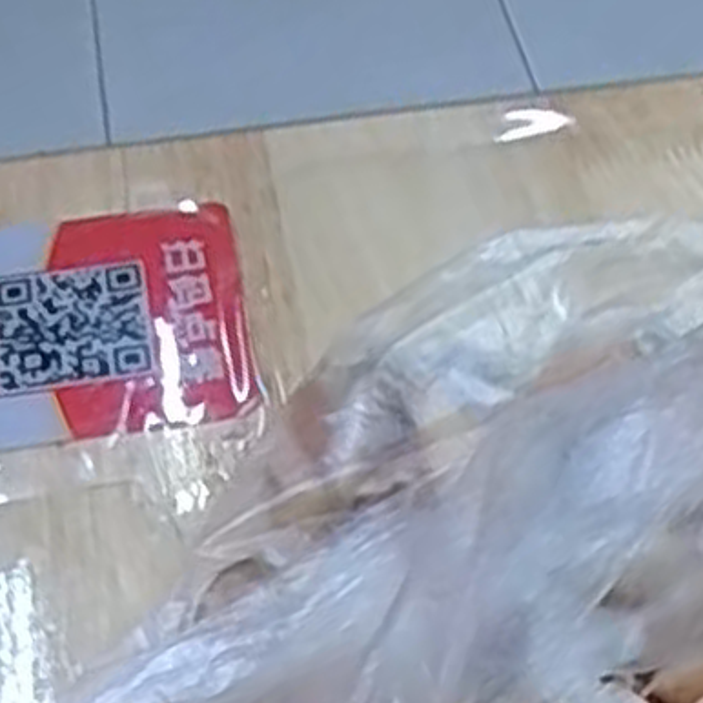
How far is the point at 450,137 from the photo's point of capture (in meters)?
0.364

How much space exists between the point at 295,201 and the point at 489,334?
0.110 metres

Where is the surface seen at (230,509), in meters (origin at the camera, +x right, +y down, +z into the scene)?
(-0.023, 0.030, 0.249)

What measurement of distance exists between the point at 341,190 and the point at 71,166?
7.4 cm

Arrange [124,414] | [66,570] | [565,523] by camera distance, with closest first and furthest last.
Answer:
[565,523] → [66,570] → [124,414]

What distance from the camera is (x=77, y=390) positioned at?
31.0 centimetres

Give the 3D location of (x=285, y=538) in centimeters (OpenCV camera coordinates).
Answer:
(-1.2, 3.5, 24.2)

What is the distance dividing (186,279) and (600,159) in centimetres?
11.7

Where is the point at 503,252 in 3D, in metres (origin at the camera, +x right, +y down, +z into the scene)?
(0.030, -0.019, 0.256)

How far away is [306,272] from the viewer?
0.335 m

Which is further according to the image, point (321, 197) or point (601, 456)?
point (321, 197)

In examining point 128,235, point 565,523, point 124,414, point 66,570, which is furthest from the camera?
point 128,235

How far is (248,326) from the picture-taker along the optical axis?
322 mm

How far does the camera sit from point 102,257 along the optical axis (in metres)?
0.337

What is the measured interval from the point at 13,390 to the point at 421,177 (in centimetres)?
12.0

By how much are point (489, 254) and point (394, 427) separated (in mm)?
39

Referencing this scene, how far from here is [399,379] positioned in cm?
25.2

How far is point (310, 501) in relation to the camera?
24.3 centimetres

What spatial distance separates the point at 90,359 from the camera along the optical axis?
315 mm

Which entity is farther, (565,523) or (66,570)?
(66,570)

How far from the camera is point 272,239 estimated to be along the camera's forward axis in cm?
34.1

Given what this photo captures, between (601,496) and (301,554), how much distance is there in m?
0.056

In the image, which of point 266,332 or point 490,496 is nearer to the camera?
point 490,496
